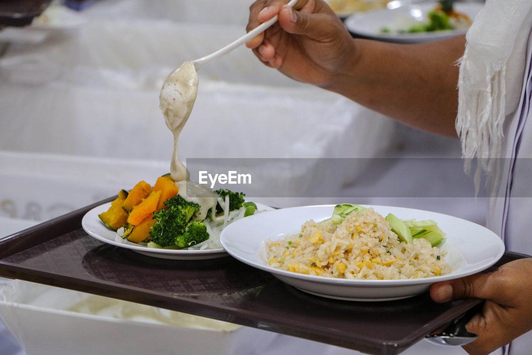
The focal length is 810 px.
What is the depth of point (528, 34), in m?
0.875
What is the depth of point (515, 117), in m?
0.921
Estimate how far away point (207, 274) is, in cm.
73.0
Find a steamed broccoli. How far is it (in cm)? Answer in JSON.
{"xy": [172, 221], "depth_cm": 75.9}
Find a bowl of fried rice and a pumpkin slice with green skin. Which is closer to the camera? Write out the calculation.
Bowl of fried rice: at (360, 250), depth ≈ 68.8 cm
Pumpkin slice with green skin: at (115, 212), depth ≈ 79.5 cm
Compare the depths: 68.8 < 79.5
Closer: bowl of fried rice
